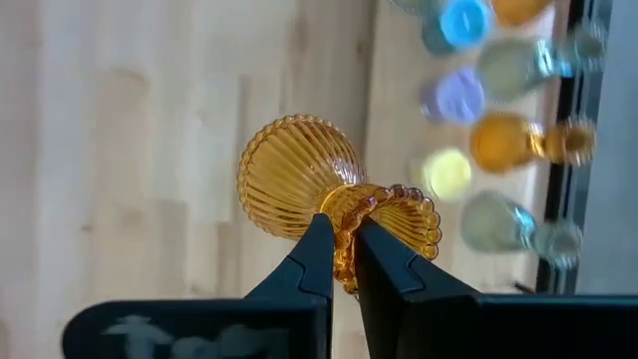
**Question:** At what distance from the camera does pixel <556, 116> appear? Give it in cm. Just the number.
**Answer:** 42.7

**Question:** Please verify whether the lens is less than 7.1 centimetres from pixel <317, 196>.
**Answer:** No

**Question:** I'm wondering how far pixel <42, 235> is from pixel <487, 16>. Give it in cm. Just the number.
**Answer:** 47.5

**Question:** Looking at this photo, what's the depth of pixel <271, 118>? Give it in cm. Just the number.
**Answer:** 35.1

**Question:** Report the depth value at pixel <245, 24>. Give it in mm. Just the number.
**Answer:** 337

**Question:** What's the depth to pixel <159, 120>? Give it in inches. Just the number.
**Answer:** 12.8

